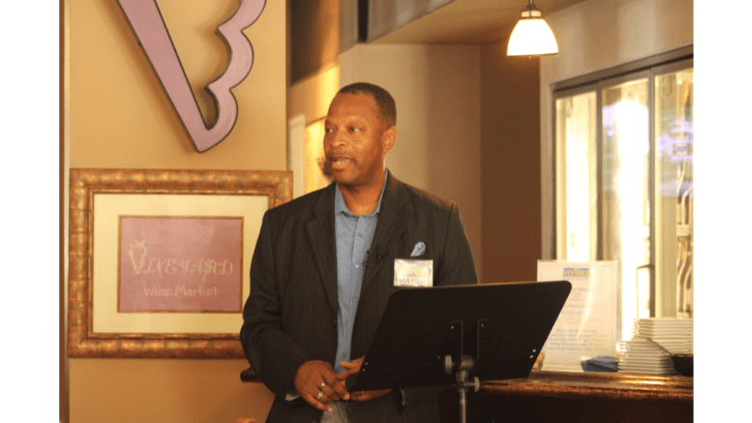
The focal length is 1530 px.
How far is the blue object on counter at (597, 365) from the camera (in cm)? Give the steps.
Edge pixels: (580, 363), (618, 364)
Real size: about 12.4 cm
Apparent size = sqrt((618 - 580)^2 + (364 - 363)^2) = 38 px
Depth = focal length * real size / apparent size = 1530 * 12.4 / 38 = 499.3 cm
